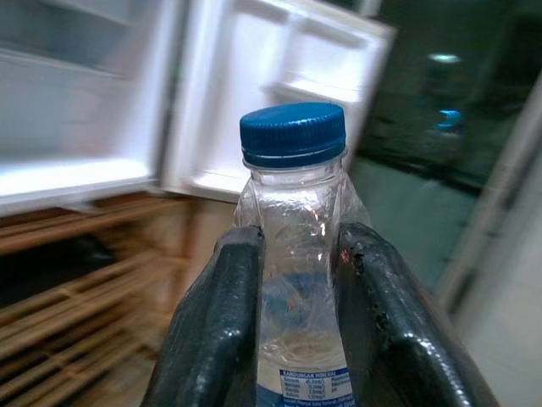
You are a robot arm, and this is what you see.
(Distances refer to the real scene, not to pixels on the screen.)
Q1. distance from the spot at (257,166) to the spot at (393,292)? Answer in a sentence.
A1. The estimated distance from the spot at (393,292) to the spot at (257,166) is 49 mm.

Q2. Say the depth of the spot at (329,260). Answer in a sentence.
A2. From the look of it, the spot at (329,260) is 95 mm from the camera.

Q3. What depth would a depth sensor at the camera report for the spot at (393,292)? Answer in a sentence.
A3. The distance from the camera to the spot at (393,292) is 62 mm.

